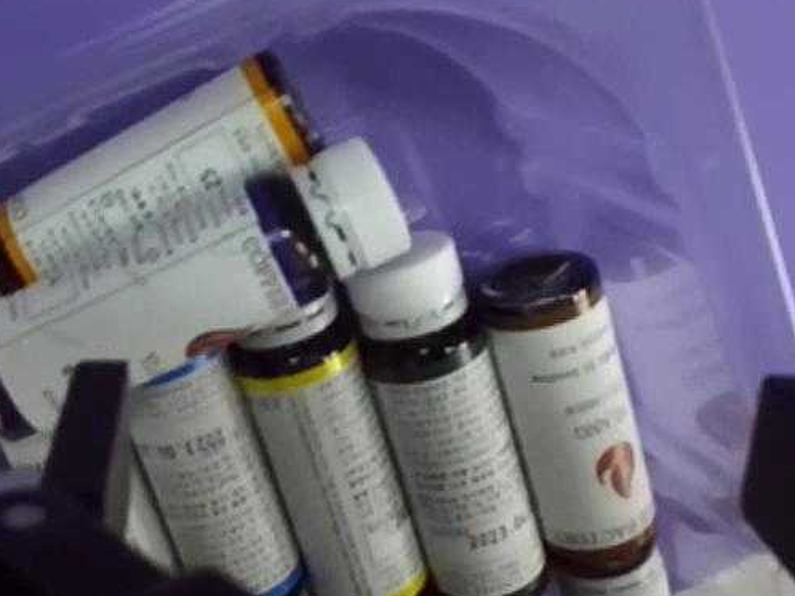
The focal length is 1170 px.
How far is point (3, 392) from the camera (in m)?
0.206
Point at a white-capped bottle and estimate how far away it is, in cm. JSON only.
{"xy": [253, 246], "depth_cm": 19.4}
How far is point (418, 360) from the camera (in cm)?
22.1
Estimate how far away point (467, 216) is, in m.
0.234
